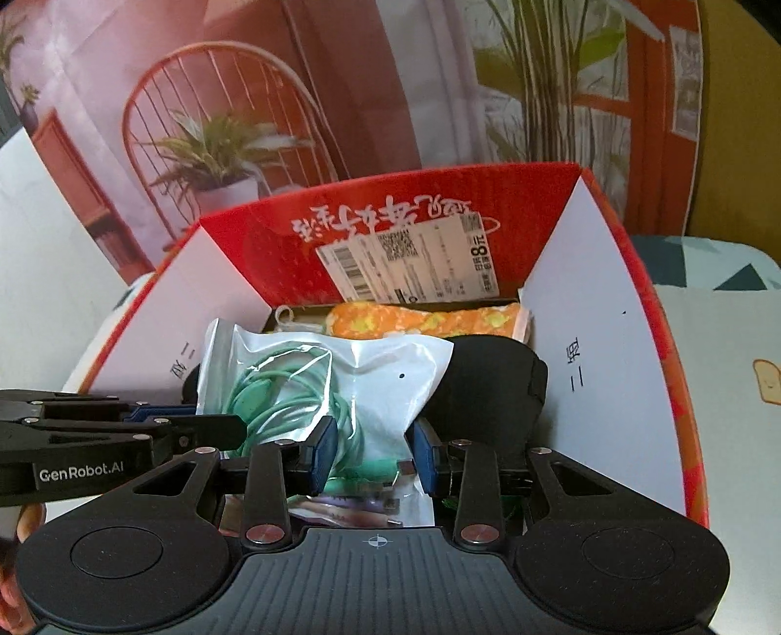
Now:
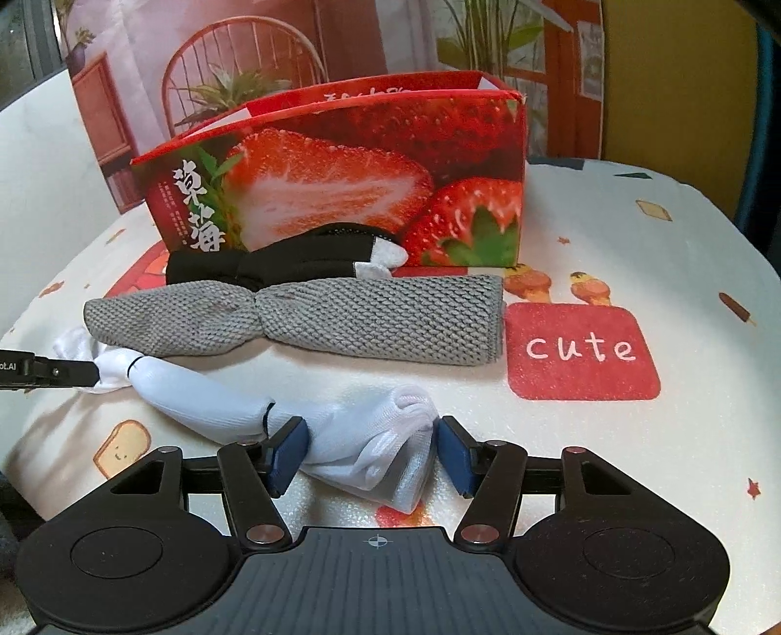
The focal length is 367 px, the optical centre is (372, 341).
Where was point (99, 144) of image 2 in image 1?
[77, 204]
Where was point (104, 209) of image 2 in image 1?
[102, 271]
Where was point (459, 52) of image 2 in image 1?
[507, 69]
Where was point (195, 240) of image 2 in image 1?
hidden
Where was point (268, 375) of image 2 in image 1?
out of view
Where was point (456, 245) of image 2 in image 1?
hidden
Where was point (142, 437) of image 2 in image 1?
out of view
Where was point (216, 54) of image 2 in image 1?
[175, 98]
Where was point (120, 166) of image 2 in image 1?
[105, 228]
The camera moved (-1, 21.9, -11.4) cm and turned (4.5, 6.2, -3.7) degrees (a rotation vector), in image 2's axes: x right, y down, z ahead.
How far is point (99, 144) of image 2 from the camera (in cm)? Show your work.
Match in image 1: (77, 204)
Lens distortion: too large to triangulate
Depth ≈ 70.1 cm
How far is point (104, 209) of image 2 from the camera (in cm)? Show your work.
Match in image 1: (102, 271)
Lens distortion: too large to triangulate
Depth ≈ 87.8 cm
